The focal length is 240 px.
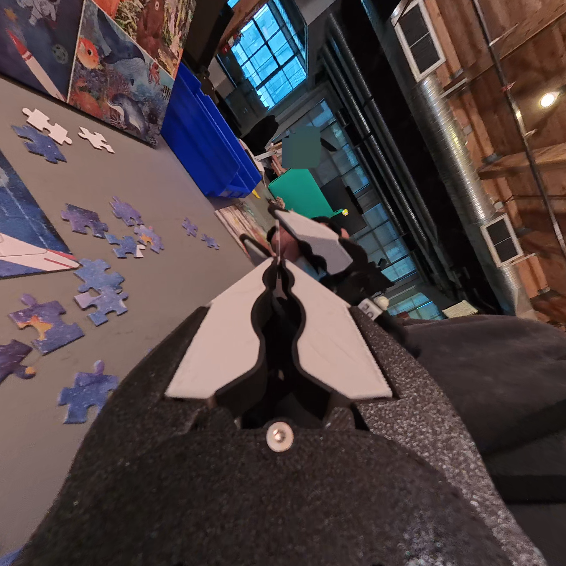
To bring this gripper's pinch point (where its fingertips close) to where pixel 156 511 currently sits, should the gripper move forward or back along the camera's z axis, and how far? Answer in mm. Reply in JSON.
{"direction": "back", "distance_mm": 111}

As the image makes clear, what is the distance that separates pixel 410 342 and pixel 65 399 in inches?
12.57

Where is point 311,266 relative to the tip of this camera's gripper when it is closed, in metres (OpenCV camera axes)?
(0.026, -0.001, 0.066)

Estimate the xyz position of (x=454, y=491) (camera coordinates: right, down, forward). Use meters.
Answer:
(0.032, 0.039, 0.044)

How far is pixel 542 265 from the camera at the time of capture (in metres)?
3.60

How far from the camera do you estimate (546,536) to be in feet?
0.48

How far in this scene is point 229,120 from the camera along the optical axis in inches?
158.46

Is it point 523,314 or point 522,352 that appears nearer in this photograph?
point 522,352

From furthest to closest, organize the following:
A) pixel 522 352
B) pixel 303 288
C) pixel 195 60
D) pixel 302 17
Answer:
pixel 302 17
pixel 195 60
pixel 522 352
pixel 303 288

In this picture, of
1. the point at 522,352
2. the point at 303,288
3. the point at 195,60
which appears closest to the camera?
the point at 303,288

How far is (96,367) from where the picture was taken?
6.59 inches

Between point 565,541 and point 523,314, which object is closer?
point 565,541

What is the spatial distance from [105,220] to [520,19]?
4.06 m

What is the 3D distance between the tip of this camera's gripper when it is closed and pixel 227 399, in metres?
0.10

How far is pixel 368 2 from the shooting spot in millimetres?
2820

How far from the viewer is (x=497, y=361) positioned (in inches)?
9.28

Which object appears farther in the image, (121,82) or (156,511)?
(121,82)

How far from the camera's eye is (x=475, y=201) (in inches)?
127.02

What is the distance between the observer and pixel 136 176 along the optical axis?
334 mm

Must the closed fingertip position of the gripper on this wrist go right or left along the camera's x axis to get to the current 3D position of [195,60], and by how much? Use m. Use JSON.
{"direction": "left", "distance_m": 0.165}

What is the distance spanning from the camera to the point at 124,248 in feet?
0.81

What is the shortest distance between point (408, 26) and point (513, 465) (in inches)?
160.81

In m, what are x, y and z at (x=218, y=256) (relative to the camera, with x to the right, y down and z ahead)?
(-0.113, -0.046, 0.415)

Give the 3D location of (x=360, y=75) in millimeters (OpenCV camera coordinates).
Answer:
(1394, -3745, 4294)

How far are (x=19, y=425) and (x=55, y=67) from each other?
0.35 meters

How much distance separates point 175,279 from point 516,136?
4525 millimetres

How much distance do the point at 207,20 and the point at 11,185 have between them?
46.7 cm
